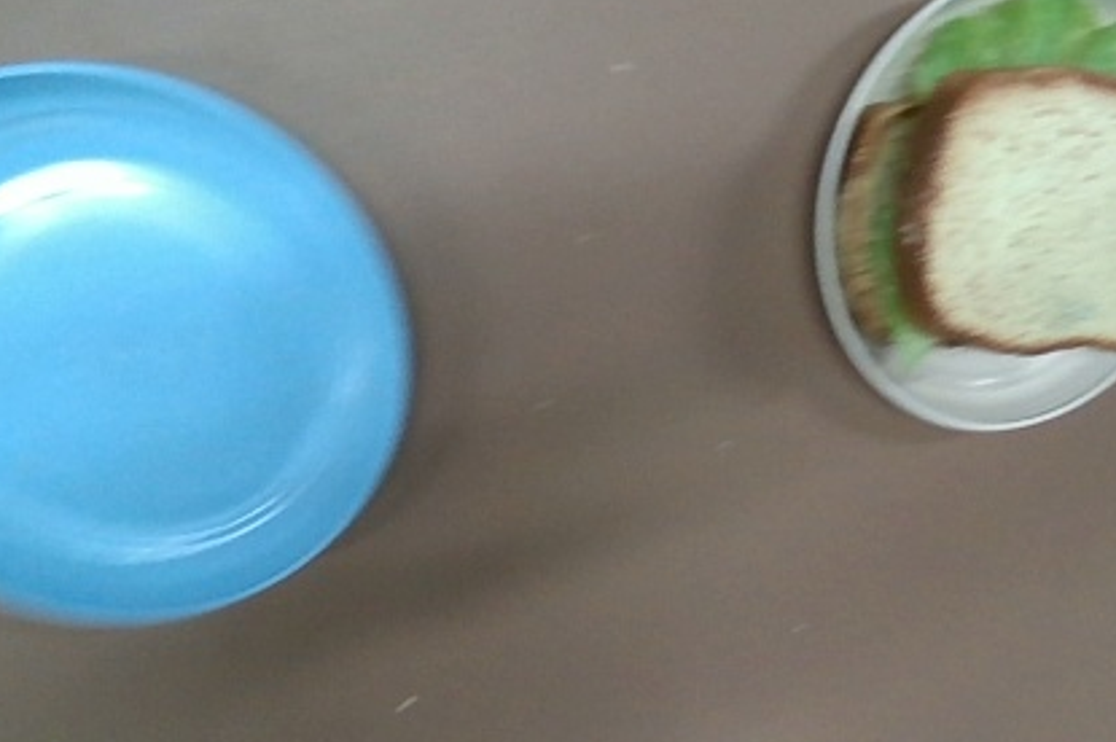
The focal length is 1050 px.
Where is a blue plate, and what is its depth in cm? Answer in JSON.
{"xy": [90, 356], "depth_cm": 38.2}
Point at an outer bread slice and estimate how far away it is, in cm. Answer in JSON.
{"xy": [875, 176], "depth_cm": 43.1}
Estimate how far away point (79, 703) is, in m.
0.430
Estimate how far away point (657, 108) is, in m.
0.422
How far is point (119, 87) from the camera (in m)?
0.348
